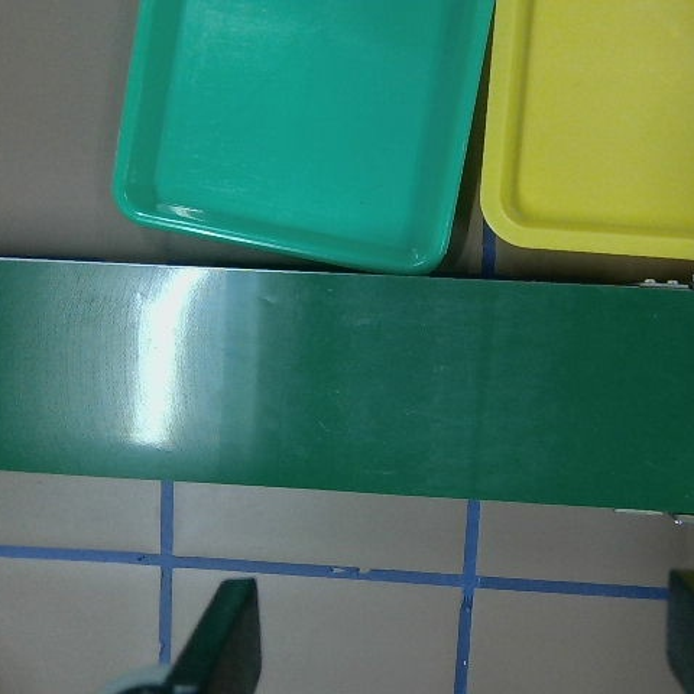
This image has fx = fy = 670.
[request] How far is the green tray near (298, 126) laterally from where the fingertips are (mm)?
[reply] 97 to the left
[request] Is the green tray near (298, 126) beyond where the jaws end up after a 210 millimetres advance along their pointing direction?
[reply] yes
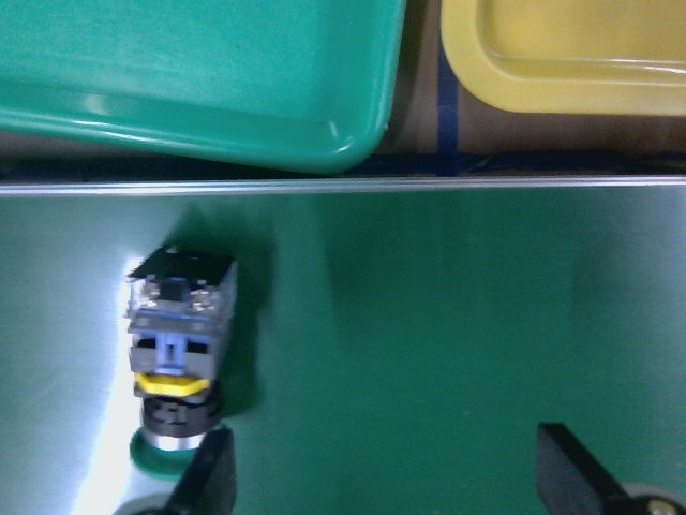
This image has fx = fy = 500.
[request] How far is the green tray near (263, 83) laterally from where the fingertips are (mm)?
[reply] 50 to the left
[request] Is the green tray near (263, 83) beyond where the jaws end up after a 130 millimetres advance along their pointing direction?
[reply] no
